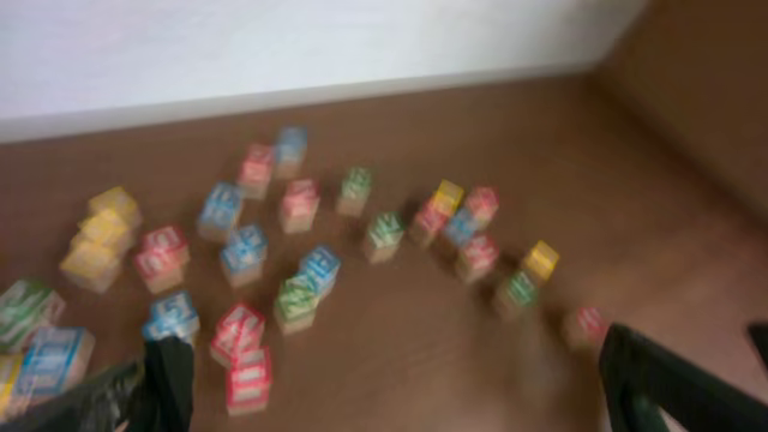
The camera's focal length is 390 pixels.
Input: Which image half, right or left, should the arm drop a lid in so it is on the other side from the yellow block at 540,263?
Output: left
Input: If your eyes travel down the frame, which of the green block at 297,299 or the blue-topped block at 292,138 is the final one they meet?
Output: the green block
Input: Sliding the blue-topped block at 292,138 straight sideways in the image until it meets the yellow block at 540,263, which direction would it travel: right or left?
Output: right
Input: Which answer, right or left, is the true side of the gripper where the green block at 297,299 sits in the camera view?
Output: left
